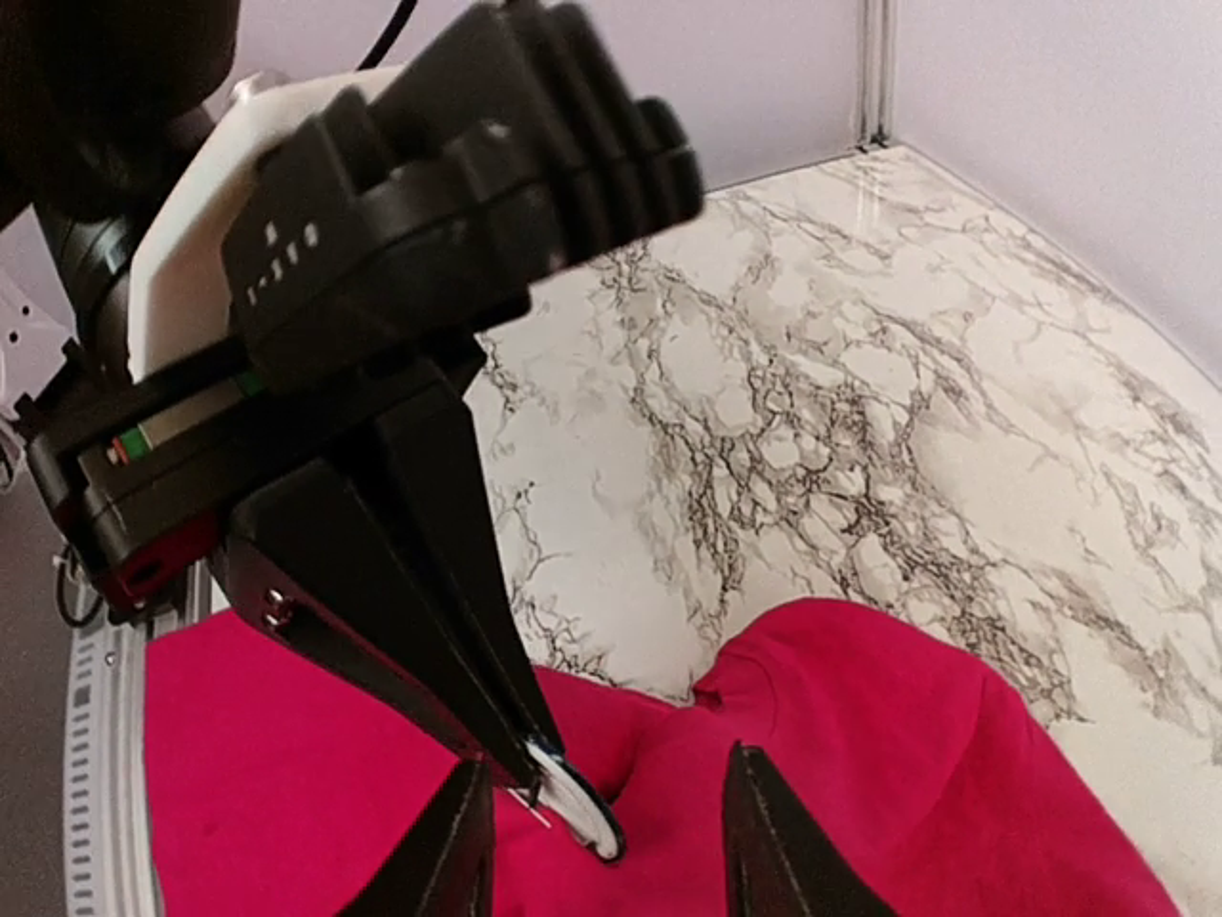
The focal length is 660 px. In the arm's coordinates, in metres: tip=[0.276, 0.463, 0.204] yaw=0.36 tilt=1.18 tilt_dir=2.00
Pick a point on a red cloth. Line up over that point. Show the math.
Red cloth: at (287, 782)
Where the gripper would land: (630, 823)
Gap right in the picture ~ -0.191 m
Gap up in the picture ~ 0.040 m
Picture right, in the arm's axes = (cos(yaw), sin(yaw)) = (cos(0.36), sin(0.36)) = (0.936, 0.352)
Picture up, in the arm's axes = (-sin(yaw), cos(yaw)) = (-0.352, 0.936)
Move = gap right * picture right + gap up * picture up = -0.191 * (0.936, 0.352) + 0.040 * (-0.352, 0.936) = (-0.193, -0.030) m
Target = tip + move = (0.276, 0.463) + (-0.193, -0.030) = (0.083, 0.433) m
Length of the move = sqrt((-0.193)**2 + (-0.030)**2) = 0.195 m
Lined up to begin with (within 0.02 m)? 0.195 >= 0.02, so no
